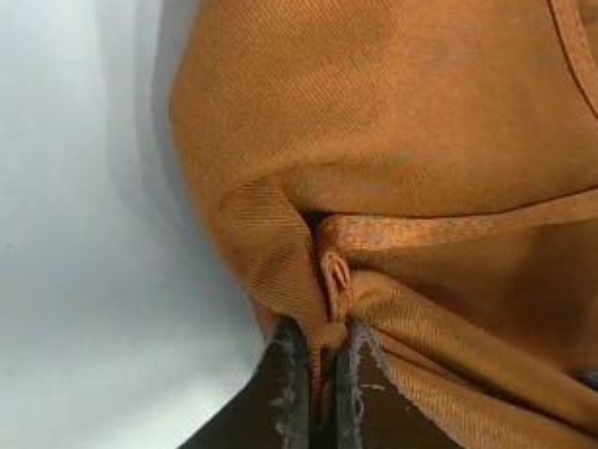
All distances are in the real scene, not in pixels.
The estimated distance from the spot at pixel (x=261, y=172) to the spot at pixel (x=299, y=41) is 2.2 centimeters.
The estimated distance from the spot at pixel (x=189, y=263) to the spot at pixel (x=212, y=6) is 4.4 centimeters.
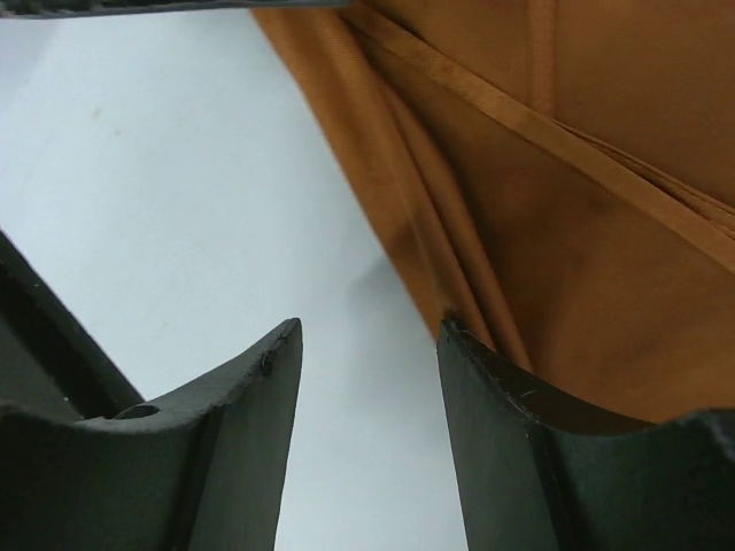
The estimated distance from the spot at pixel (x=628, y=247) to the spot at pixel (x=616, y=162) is 2.9 centimeters.
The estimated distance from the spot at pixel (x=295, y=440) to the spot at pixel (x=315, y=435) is 1.1 centimeters.
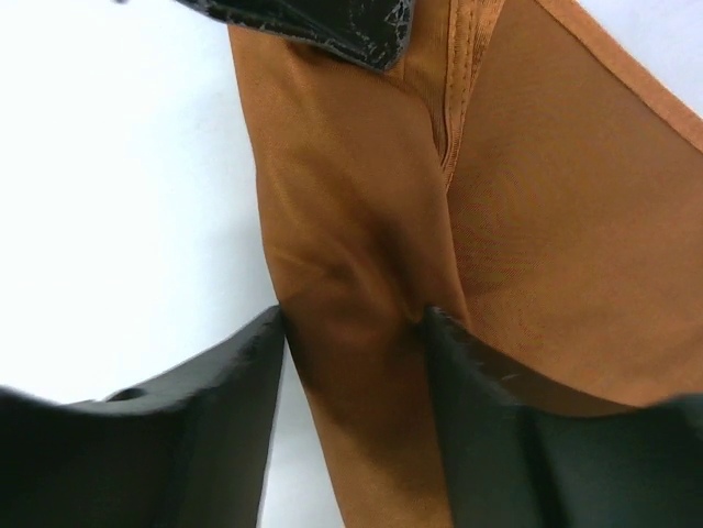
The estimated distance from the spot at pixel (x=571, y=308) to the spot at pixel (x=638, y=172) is 5.9 centimeters.
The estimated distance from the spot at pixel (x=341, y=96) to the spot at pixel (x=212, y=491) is 11.1 centimeters.
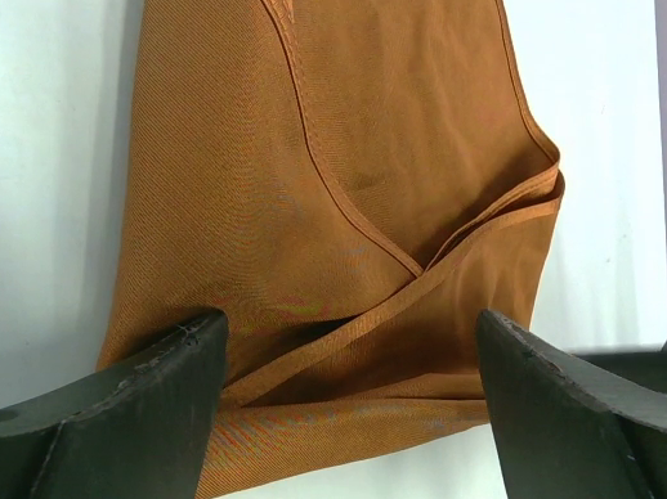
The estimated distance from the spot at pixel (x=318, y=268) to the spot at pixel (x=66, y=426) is 11.0 centimeters.
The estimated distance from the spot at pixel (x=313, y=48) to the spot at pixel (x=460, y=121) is 9.6 centimeters.
